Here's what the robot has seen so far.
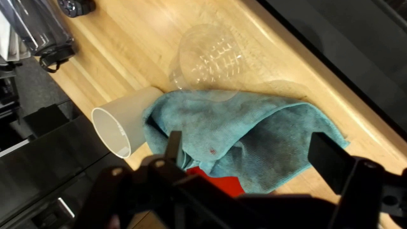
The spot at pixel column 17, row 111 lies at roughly 454.6 centimetres from the camera.
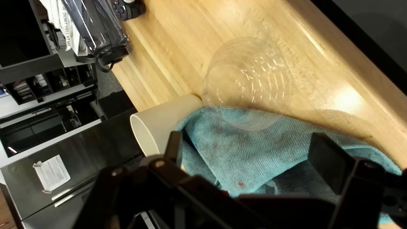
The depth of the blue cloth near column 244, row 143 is 27.6 centimetres.
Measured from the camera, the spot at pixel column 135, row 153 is 232.3 centimetres away.
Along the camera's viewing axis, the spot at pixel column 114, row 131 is 236.4 centimetres out.
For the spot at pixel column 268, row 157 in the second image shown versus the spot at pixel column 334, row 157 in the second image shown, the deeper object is the spot at pixel column 268, row 157 in the second image shown.
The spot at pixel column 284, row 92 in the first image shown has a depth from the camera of 29.7 centimetres.
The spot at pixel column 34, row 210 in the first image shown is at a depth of 184.8 centimetres.
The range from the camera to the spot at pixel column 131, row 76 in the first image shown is 47.9 centimetres.
